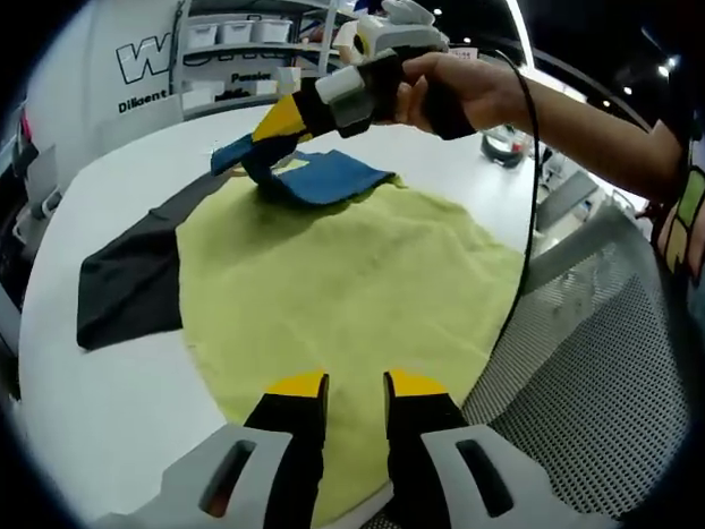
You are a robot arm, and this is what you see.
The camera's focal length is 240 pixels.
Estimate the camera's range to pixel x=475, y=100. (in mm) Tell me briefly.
141 millimeters from the camera.
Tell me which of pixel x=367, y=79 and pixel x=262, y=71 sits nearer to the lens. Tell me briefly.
Pixel x=367, y=79 is closer to the camera.
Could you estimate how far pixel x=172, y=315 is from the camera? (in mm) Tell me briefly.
Estimated at 149 millimeters.
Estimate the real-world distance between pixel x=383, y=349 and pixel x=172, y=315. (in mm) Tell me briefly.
I get 166 millimeters.
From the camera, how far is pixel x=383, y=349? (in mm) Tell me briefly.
162 millimeters, roughly.
